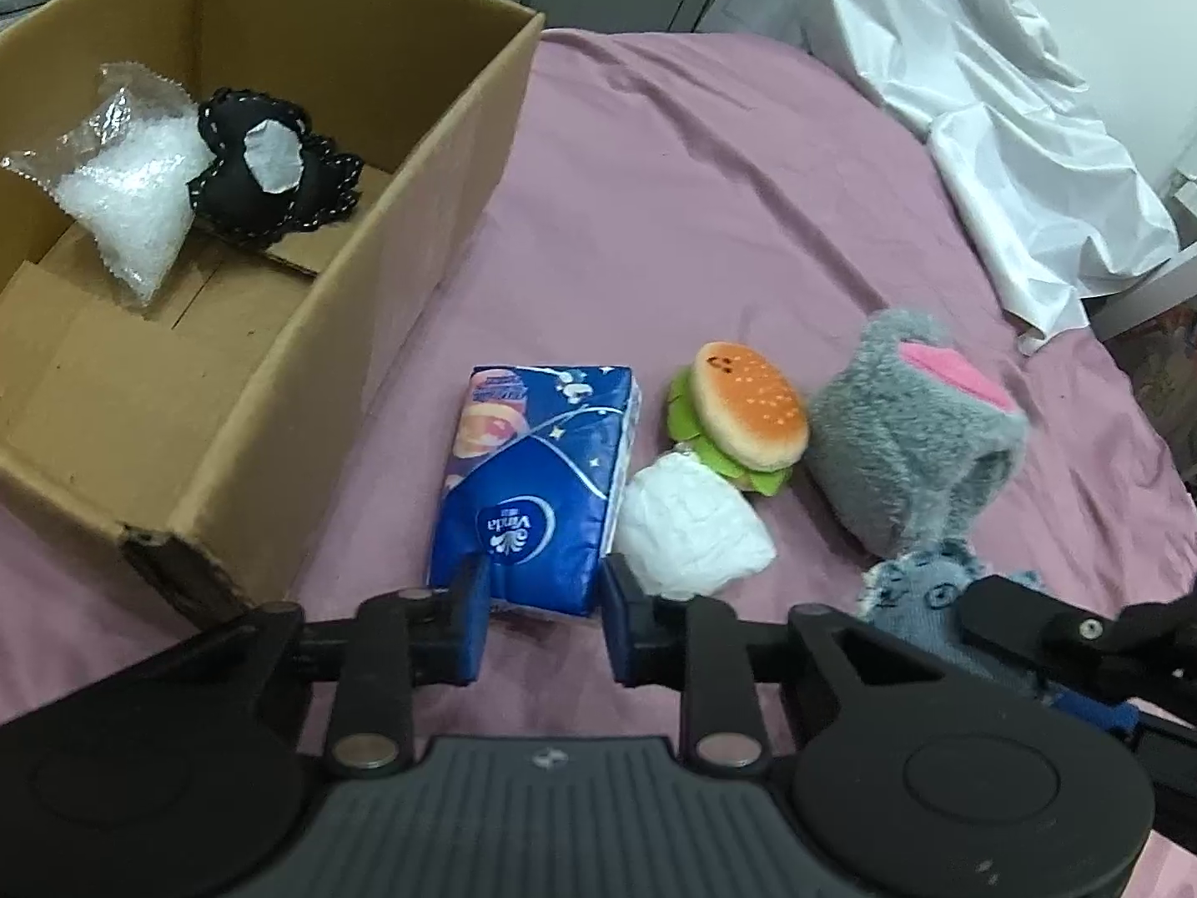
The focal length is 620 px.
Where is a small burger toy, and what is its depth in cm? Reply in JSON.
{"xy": [731, 408], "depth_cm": 18.3}
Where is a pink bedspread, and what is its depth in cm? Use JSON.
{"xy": [690, 189], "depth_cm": 28.8}
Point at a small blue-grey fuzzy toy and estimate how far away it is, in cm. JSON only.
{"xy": [908, 456], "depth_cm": 16.5}
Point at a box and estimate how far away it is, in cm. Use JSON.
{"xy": [180, 441], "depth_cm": 15.5}
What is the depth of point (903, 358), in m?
0.177
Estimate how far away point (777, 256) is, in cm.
28.1
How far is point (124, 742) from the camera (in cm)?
5.2
